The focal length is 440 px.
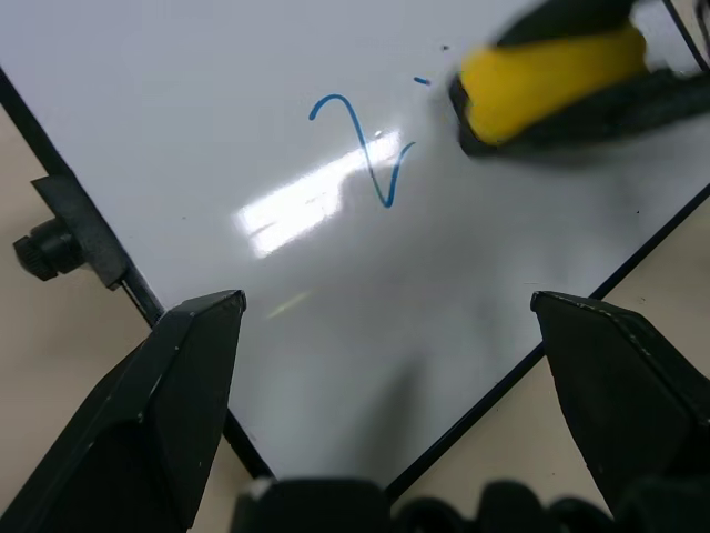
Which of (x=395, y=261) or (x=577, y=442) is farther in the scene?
(x=395, y=261)

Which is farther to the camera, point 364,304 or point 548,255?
point 548,255

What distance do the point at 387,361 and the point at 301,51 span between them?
109 mm

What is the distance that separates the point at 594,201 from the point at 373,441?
135 millimetres

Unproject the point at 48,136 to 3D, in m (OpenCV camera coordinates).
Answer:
(-0.084, -0.036, 0.118)

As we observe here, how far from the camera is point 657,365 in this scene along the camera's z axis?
66 millimetres

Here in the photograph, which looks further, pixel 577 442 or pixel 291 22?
pixel 291 22

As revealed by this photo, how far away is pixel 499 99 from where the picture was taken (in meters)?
0.149

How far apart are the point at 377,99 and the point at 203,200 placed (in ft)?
0.237

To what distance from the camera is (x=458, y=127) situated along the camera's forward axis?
0.549 ft

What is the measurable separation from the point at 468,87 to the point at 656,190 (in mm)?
112

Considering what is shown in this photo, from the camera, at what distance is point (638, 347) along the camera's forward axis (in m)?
0.069

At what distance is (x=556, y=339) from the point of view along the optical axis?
0.316 ft

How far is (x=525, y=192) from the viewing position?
6.78 inches

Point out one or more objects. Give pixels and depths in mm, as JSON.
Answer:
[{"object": "drawings", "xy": [362, 151], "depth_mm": 152}]

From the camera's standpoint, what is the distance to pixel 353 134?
15.2 cm

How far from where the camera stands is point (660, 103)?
135mm

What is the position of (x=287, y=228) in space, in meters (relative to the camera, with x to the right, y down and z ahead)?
(-0.021, -0.013, 0.138)
